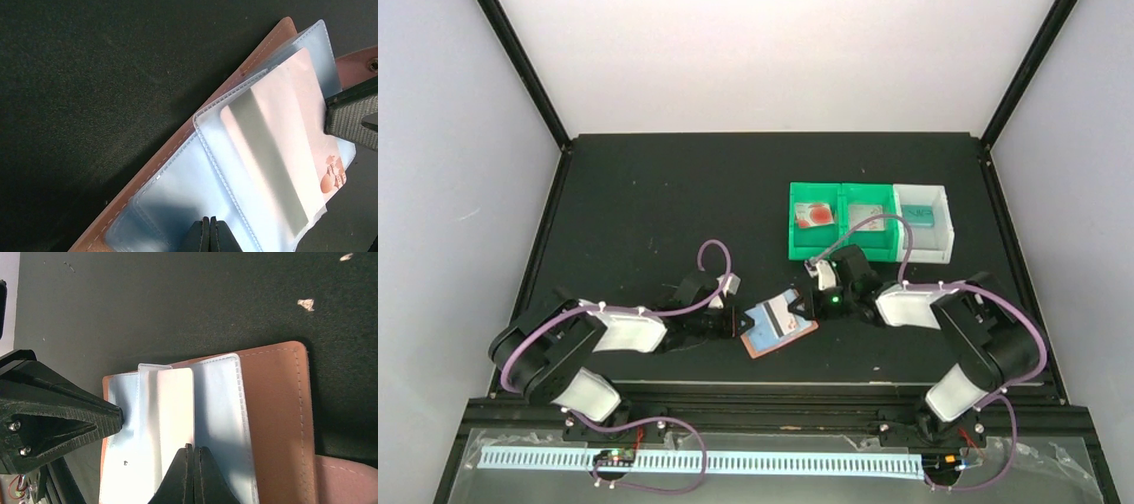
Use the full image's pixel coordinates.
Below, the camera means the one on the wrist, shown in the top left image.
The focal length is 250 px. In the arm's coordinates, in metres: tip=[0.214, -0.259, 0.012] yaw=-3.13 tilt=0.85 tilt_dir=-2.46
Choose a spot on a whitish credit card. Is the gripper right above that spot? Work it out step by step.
Whitish credit card: pixel (284, 137)
Where the gripper would land: (191, 227)
Gap right in the picture ≈ 0.037 m
Gap up in the picture ≈ 0.039 m
Picture right, in the arm's axes = (cos(yaw), sin(yaw)) = (cos(-3.13), sin(-3.13)) = (-1.000, -0.012)
Picture up, in the arm's axes = (-sin(yaw), cos(yaw)) = (0.012, -1.000)
Move = gap right × picture right + gap up × picture up = 0.037 × (-1.000, -0.012) + 0.039 × (0.012, -1.000) = (-0.037, -0.039) m
New position = tip + move = (0.214, -0.259) + (-0.037, -0.039) = (0.177, -0.298) m
Length of the move = √((-0.037)² + (-0.039)²) = 0.054 m
Lined up (within 0.02 m)? 0.054 ≥ 0.02, so no
